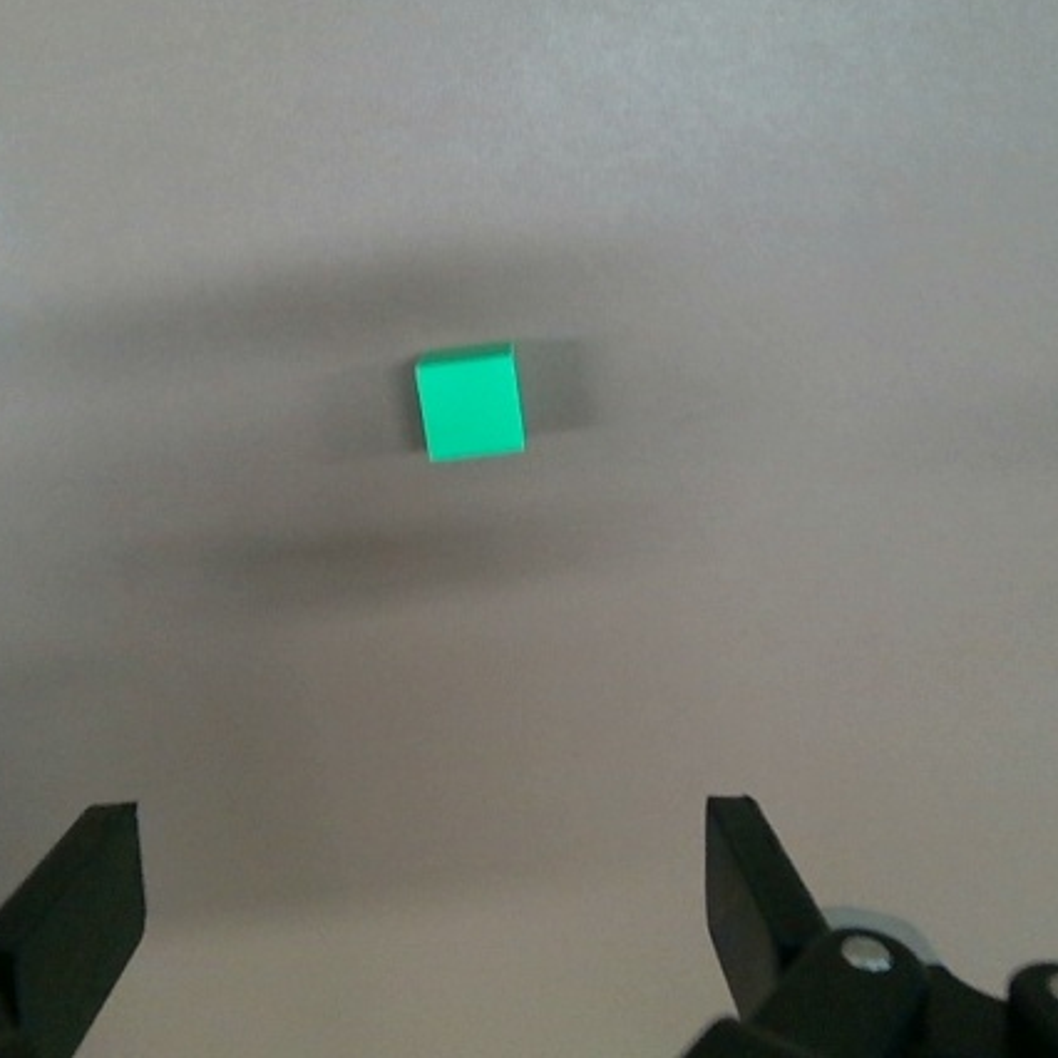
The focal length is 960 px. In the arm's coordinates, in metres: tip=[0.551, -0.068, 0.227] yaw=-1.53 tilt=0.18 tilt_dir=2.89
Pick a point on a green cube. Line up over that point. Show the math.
Green cube: pixel (468, 388)
Going straight down, the gripper lands at: (483, 454)
Error right in the image ≈ -0.004 m
Error up in the image ≈ 0.033 m
Image right, in the arm's axes = (cos(yaw), sin(yaw)) = (cos(-1.53), sin(-1.53)) = (0.041, -0.999)
Image up, in the arm's axes = (-sin(yaw), cos(yaw)) = (0.999, 0.041)
Move = error right × image right + error up × image up = -0.004 × (0.041, -0.999) + 0.033 × (0.999, 0.041) = (0.033, 0.005) m
Target = tip + move = (0.551, -0.068) + (0.033, 0.005) = (0.584, -0.063) m
Length of the move = √(0.033² + 0.005²) = 0.033 m
Lined up to begin with (within 0.02 m)? 0.033 ≥ 0.02, so no
